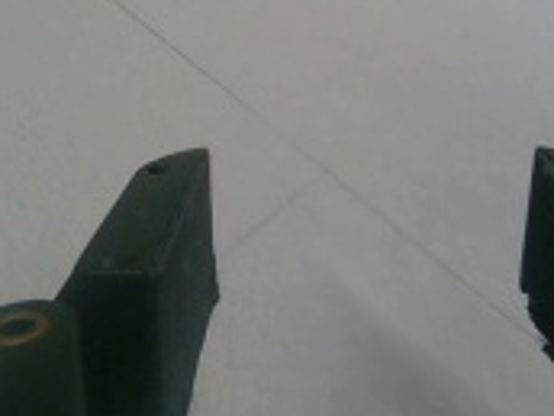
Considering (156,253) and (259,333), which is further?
(259,333)

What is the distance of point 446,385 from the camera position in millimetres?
143

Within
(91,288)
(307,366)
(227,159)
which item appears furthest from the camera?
(227,159)

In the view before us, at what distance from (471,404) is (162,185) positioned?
3.26 inches

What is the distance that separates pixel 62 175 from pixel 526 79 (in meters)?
0.124

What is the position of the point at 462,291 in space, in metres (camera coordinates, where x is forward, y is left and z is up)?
(0.153, -0.041, -0.018)

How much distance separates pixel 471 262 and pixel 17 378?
0.377ft

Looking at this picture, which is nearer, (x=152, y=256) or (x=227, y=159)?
(x=152, y=256)

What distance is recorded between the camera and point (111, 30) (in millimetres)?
207

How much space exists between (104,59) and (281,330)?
98mm

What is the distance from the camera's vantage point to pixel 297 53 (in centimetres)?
19.5

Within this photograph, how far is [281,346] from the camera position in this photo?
0.150 meters

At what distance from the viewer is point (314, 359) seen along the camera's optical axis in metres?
0.148

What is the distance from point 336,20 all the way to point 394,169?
0.055 m

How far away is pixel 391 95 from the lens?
184 mm

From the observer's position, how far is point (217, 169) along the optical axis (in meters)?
0.176

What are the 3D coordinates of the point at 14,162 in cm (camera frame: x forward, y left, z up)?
(18.3, 6.7, 1.2)

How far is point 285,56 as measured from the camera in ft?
0.640

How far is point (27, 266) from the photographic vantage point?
166 mm

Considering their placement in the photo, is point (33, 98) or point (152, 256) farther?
point (33, 98)

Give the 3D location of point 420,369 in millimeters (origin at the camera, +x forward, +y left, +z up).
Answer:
(145, -30, -33)

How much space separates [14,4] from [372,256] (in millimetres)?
138

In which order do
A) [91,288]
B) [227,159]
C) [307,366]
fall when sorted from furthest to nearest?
[227,159] > [307,366] > [91,288]
